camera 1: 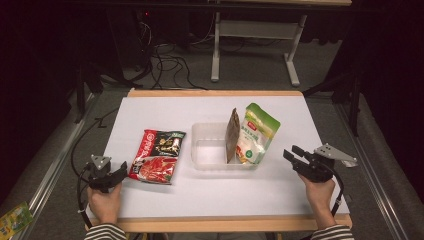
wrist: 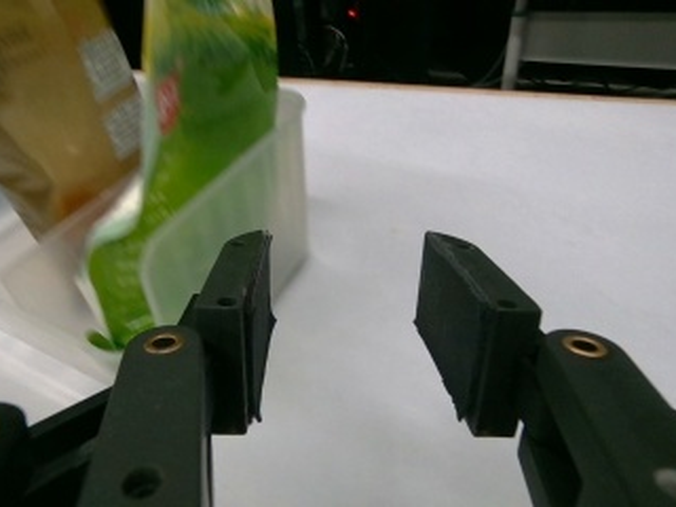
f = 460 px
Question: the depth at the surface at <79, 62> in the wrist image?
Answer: 0.19 m

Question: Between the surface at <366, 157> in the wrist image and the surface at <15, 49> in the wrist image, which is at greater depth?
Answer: the surface at <366, 157> in the wrist image

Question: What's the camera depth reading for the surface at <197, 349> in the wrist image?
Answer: 0.07 m

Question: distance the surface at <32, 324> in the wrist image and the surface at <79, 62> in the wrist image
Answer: 0.12 m

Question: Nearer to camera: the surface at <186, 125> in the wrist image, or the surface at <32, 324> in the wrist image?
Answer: the surface at <186, 125> in the wrist image

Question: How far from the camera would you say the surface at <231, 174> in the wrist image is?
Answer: 0.17 m

